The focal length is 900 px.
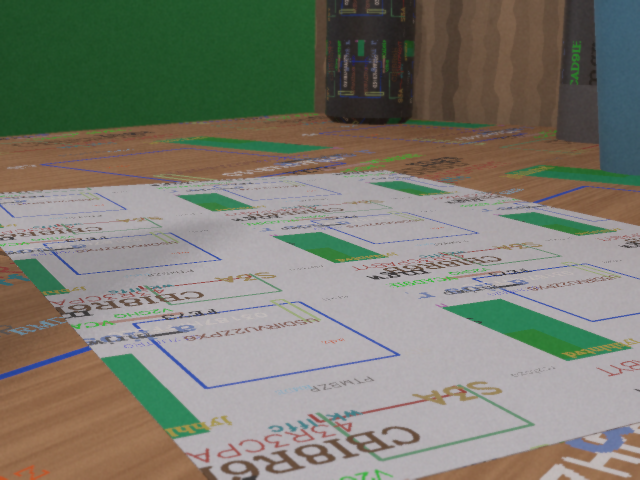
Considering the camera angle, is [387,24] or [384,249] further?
[387,24]

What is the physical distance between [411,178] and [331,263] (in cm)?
18.8

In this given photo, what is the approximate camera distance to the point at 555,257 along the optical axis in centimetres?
27.3

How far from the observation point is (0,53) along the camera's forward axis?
3.924m

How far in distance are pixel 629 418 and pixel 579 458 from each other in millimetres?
20

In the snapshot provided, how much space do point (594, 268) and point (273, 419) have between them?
0.463ft

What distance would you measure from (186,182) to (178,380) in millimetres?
259

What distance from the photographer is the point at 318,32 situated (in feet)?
3.021

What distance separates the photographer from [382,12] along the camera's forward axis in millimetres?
746

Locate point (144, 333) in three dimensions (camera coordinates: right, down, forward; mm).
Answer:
(-38, 20, 195)

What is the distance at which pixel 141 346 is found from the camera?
0.610 ft

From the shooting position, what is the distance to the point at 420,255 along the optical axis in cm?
27.3

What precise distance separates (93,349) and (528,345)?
0.295 ft

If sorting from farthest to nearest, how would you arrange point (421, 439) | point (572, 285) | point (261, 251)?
point (261, 251), point (572, 285), point (421, 439)

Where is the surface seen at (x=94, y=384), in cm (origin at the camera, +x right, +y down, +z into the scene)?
(-4.1, 2.6, 16.5)

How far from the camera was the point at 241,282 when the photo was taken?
23.8 centimetres

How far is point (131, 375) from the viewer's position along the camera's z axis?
0.169 metres

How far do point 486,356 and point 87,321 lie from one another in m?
0.088

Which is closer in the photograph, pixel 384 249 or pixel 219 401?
pixel 219 401

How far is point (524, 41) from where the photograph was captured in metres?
0.797

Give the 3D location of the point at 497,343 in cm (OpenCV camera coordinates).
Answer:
(3.7, 2.2, 19.1)

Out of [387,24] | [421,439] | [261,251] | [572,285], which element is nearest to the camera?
[421,439]

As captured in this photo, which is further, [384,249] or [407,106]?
[407,106]
